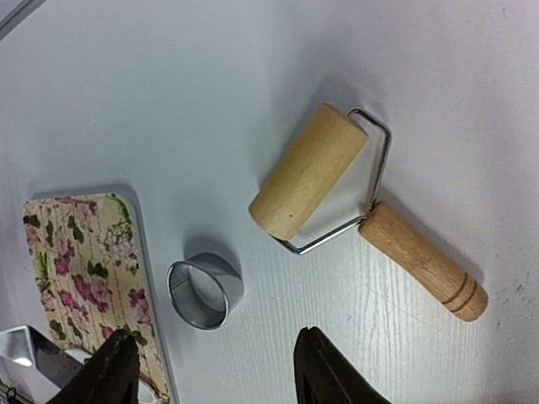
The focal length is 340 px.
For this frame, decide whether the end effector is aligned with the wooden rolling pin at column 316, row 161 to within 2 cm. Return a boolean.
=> false
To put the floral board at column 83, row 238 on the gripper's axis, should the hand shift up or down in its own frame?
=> down
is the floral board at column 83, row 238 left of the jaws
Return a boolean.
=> true
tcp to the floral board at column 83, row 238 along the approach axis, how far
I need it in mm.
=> 240 mm
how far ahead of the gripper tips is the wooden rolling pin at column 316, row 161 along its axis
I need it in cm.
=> 13.0 cm
